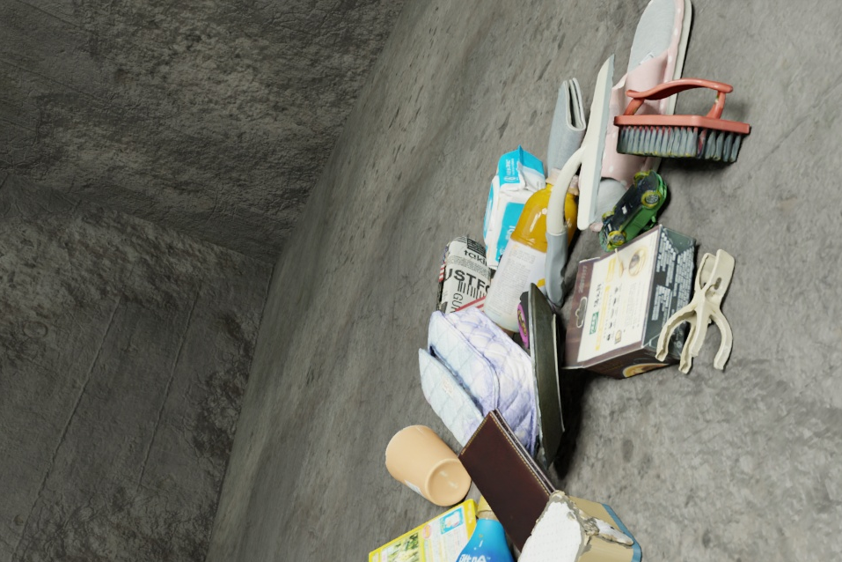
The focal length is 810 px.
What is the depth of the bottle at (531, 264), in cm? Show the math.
Edge pixels: (567, 184), (496, 324)
Real size ≈ 17.9 cm
Size in the image = √((567 − 496)² + (324 − 184)²) = 157 px
Distance = focal length × real size / size in the image = 810 × 17.9 / 157 = 92.4 cm
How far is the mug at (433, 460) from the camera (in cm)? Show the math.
Edge pixels: (394, 435), (460, 501)
Real size ≈ 11.7 cm
Size in the image = √((460 − 394)² + (501 − 435)²) = 93 px
Distance = focal length × real size / size in the image = 810 × 11.7 / 93 = 101.9 cm
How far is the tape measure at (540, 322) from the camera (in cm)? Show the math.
Edge pixels: (535, 285), (535, 351)
Real size ≈ 7.2 cm
Size in the image = 351 − 285 = 66 px
Distance = focal length × real size / size in the image = 810 × 7.2 / 66 = 88.4 cm
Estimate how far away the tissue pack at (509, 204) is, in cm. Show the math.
Edge pixels: (543, 164), (486, 262)
Real size ≈ 14.0 cm
Size in the image = √((543 − 486)² + (262 − 164)²) = 113 px
Distance = focal length × real size / size in the image = 810 × 14.0 / 113 = 100.4 cm
